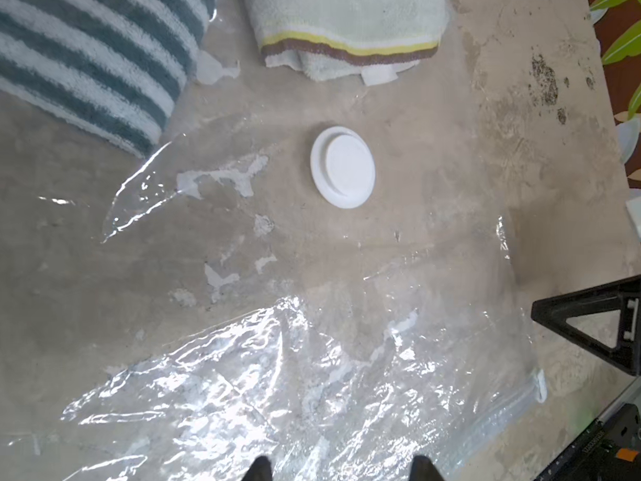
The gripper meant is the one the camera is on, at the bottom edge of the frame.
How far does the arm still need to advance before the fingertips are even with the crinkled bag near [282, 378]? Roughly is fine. 11 cm along the approach axis.
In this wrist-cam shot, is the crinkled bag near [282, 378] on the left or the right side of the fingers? left
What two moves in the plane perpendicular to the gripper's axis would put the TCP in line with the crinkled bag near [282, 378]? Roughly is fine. Go 4 cm left and 7 cm down.
